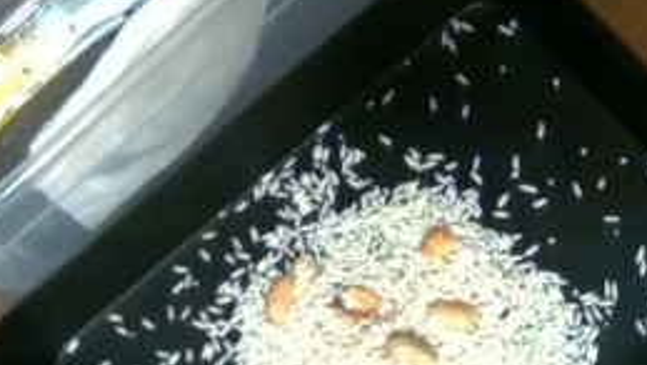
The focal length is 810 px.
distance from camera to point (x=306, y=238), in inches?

13.1 inches

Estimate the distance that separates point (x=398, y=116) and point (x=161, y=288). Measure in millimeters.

122 millimeters

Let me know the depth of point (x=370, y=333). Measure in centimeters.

31.8 centimeters

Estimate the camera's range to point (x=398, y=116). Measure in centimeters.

33.6 centimeters

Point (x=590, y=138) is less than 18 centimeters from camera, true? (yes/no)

no

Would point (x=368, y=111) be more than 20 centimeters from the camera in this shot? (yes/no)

yes

